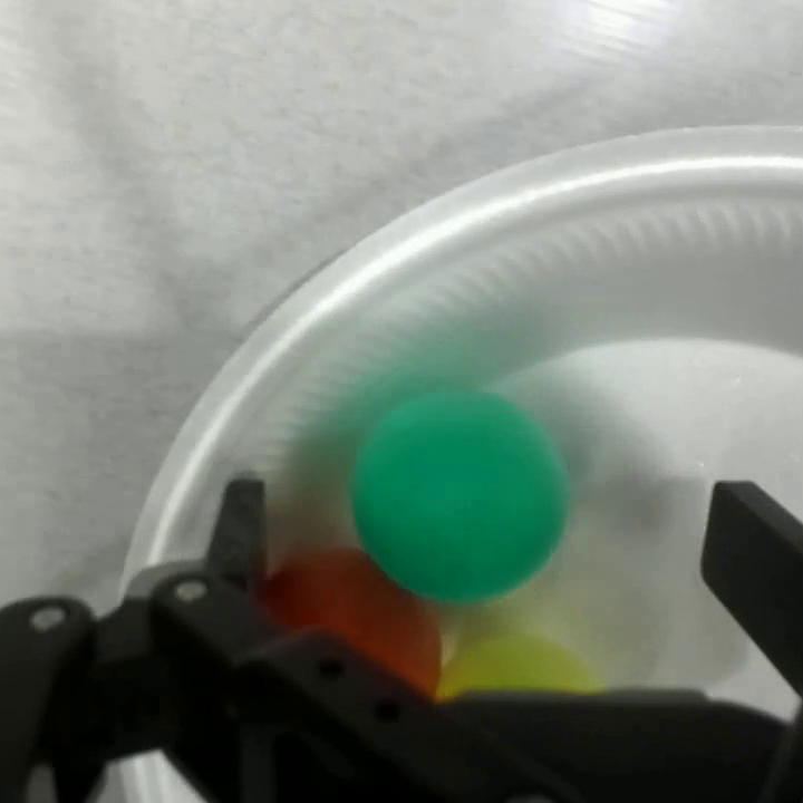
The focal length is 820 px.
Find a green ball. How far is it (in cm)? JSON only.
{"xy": [461, 477], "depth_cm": 14.5}
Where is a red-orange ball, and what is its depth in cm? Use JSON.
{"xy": [327, 592], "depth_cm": 14.9}
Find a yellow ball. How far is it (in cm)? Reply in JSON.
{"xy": [505, 661], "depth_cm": 17.5}
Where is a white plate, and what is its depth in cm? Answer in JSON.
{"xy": [738, 293], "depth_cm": 15.4}
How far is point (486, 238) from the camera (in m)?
0.143
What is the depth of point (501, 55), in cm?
15.8
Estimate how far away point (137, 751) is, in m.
0.116
